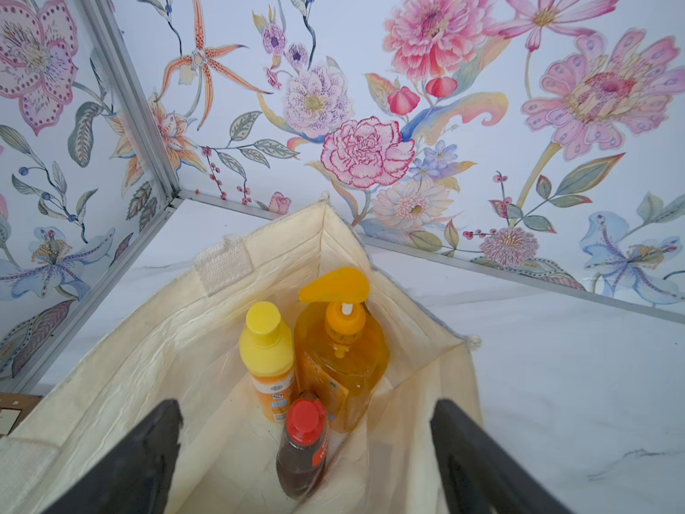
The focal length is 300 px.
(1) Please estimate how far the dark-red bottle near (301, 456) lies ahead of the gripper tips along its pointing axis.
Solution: 0.089 m
